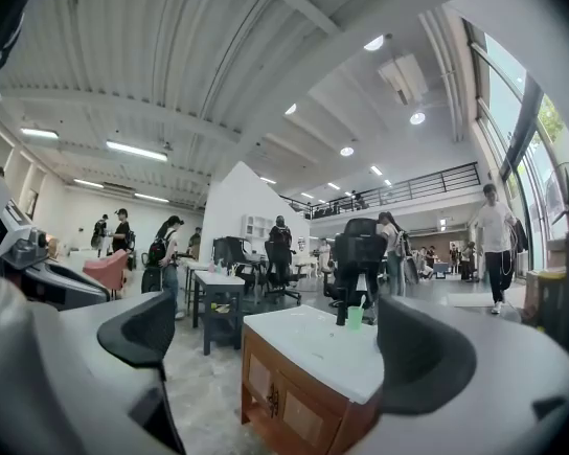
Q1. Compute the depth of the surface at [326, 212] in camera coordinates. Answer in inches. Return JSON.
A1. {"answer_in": 326.2}

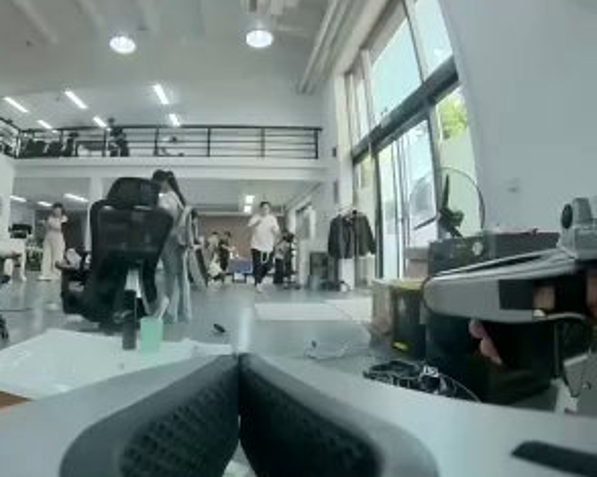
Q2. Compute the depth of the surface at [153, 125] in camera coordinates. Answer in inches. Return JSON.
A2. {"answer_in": 259.8}

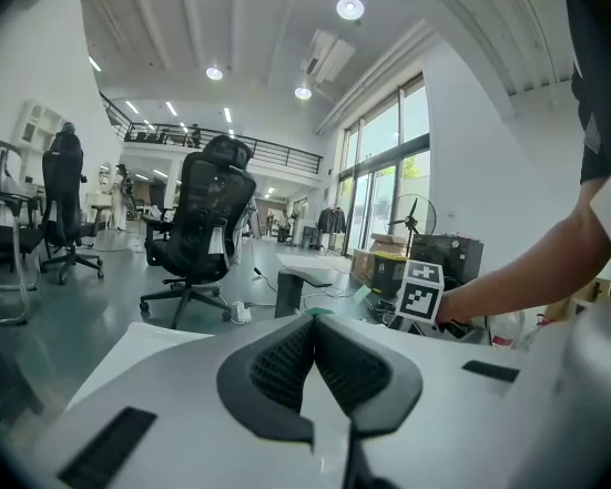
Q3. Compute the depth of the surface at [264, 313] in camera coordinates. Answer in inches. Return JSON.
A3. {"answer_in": 52.2}

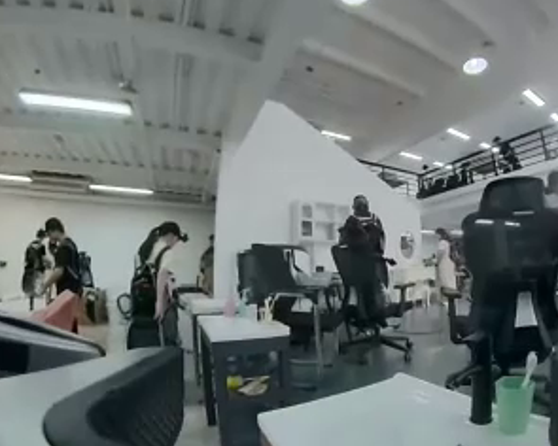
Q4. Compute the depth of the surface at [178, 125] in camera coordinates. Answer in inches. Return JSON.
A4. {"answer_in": 152.9}

